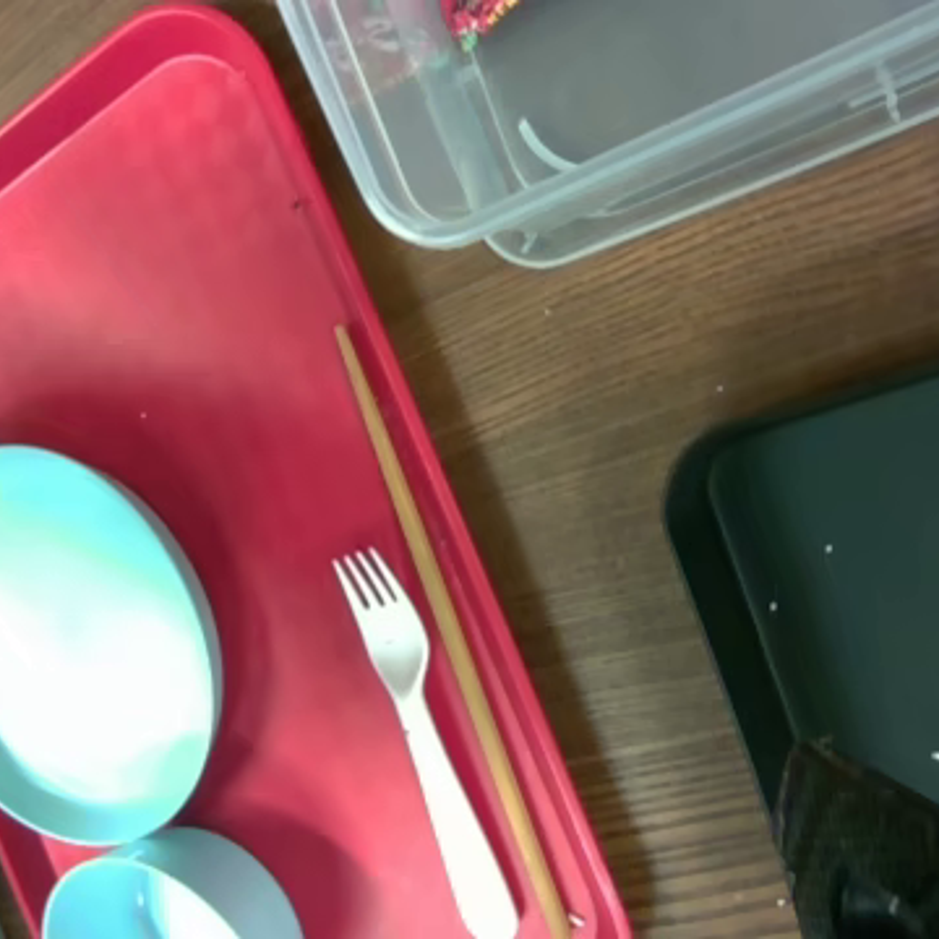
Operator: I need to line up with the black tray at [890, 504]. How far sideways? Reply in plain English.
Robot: Maybe 15.0 centimetres right.
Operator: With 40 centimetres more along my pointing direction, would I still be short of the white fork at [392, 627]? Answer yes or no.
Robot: no
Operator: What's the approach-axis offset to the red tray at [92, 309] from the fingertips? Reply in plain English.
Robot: 27.9 centimetres.
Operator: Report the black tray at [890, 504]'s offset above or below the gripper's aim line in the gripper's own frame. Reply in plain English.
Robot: The up/down move of the end effector in its own frame that lines it up with the black tray at [890, 504] is 4.0 centimetres down.
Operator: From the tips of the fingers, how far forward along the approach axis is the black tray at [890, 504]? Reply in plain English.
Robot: Close to 14.7 centimetres.
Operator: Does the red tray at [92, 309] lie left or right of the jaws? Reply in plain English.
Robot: Left, I think.
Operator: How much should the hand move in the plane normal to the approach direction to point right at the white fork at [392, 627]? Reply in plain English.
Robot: Move the gripper 0.7 centimetres right and 11.4 centimetres down.
